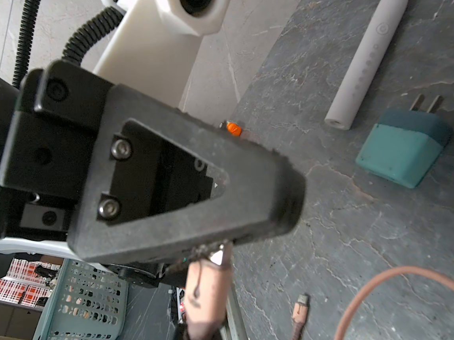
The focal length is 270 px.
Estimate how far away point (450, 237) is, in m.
0.164
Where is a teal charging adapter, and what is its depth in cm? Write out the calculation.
Pixel: (409, 136)
Opposite edges: (382, 176), (436, 97)
Apparent size = √((436 − 382)² + (176 − 97)²) = 96 px
True size ≈ 6.6 cm
Distance = focal length × true size / apparent size = 270 × 6.6 / 96 = 18.6 cm
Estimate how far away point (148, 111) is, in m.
0.095
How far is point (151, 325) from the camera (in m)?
0.509
